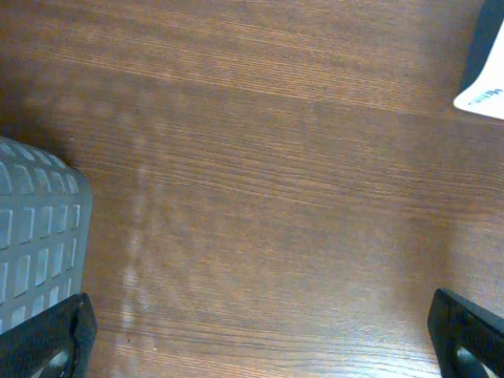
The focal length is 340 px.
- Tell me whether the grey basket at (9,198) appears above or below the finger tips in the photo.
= Above.
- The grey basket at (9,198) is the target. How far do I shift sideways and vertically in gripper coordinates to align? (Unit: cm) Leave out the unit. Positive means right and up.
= (-15.7, -2.4)
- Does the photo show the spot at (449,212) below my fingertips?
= No.
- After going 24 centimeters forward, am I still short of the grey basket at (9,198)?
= No.
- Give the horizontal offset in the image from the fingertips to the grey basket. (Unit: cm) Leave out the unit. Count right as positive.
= -15.7
